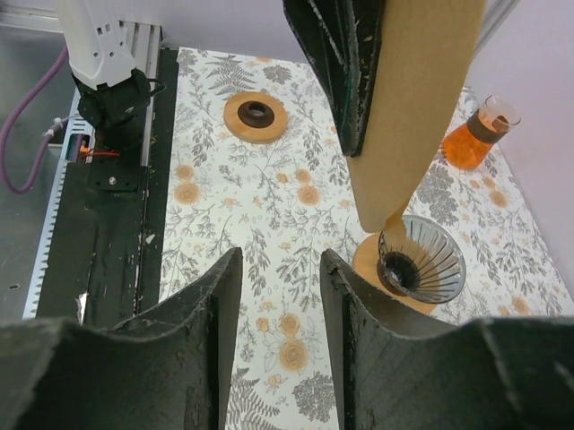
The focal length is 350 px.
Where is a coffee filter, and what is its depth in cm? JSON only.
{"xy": [413, 116], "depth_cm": 11.3}
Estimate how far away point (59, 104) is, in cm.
58.3
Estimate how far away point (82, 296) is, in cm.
44.6
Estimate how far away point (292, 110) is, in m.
0.699
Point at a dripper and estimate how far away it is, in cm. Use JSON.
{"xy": [421, 260], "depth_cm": 45.3}
